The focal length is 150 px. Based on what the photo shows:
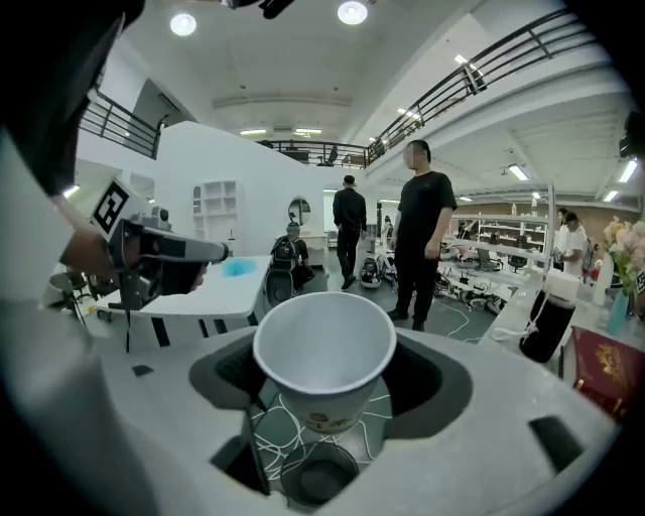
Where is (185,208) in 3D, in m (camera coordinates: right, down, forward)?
(-2.879, -0.937, 2.446)

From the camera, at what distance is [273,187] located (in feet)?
9.39

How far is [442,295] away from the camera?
6.032 ft

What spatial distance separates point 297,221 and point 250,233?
100.5 cm

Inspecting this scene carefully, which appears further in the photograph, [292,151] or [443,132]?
[292,151]

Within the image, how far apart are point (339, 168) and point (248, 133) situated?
17.354 ft

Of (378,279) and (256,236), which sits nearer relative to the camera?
(378,279)

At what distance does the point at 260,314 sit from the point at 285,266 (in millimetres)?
644

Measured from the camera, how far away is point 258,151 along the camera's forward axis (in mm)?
2648

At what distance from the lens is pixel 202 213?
8.107ft

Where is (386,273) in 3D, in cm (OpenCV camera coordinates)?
(107.6, 35.6, 254.7)

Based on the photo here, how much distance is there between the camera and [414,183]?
109.6cm

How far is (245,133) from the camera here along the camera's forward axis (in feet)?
18.77

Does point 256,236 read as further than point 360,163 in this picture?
No

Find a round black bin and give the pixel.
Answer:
[317, 475]

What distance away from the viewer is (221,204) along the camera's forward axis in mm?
2570

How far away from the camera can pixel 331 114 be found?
17.072 ft

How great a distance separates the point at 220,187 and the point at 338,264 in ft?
10.25

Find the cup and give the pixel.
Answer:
(323,360)
